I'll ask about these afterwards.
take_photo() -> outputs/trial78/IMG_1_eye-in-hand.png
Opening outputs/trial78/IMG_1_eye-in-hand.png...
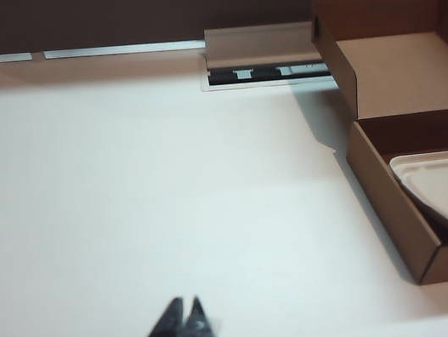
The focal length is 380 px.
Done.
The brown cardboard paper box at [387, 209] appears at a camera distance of 414 millimeters.
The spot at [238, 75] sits 669 millimeters from the camera.
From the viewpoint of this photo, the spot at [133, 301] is 372 millimeters away.
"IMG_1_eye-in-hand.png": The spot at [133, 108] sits 608 millimeters from the camera.
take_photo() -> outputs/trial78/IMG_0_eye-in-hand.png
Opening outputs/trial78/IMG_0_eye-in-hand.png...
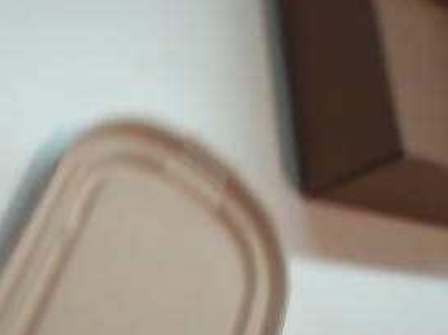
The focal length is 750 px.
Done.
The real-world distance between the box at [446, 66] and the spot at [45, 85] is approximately 300 millimeters.
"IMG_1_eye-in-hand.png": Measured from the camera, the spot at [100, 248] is 419 millimeters away.
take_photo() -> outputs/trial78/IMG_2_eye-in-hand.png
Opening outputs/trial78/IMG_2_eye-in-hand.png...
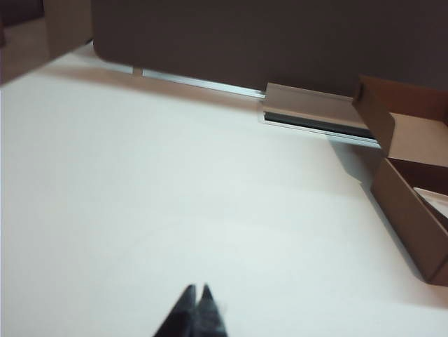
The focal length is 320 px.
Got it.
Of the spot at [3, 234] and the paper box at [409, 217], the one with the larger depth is the paper box at [409, 217].
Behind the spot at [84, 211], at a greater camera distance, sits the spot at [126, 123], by 201 millimeters.
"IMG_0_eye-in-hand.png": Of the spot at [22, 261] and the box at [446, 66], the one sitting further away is the box at [446, 66].
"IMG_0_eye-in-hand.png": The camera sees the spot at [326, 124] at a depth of 379 millimeters.
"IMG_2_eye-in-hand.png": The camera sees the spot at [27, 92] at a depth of 606 millimeters.
